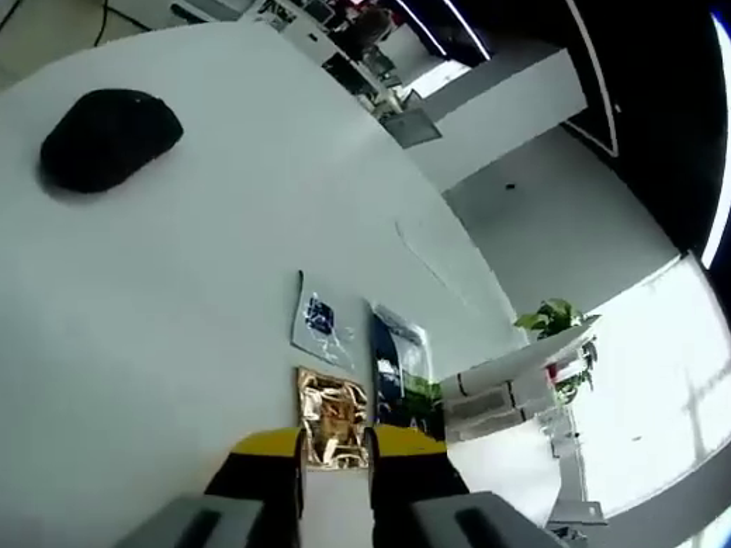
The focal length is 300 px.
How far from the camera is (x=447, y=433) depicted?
278 millimetres

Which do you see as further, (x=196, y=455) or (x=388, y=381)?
(x=388, y=381)

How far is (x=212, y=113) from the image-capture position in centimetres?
22.5

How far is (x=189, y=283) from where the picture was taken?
142 mm

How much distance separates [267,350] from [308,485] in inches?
3.37

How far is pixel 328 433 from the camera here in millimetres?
162

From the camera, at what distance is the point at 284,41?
1.965 feet

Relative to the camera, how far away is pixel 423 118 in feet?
6.300

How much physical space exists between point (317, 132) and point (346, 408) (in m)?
0.373

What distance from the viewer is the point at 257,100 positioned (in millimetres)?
307

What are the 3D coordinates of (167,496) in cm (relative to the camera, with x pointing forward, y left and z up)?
(7.8, 8.2, -9.4)

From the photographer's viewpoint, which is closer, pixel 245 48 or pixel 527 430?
pixel 245 48

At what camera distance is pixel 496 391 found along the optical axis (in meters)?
0.243

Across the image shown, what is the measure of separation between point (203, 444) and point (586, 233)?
314.9 cm

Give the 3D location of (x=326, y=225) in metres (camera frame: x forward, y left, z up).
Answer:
(0.290, 0.038, 0.048)

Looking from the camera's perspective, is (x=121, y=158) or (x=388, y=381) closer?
(x=121, y=158)

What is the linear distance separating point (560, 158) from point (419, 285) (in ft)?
11.593
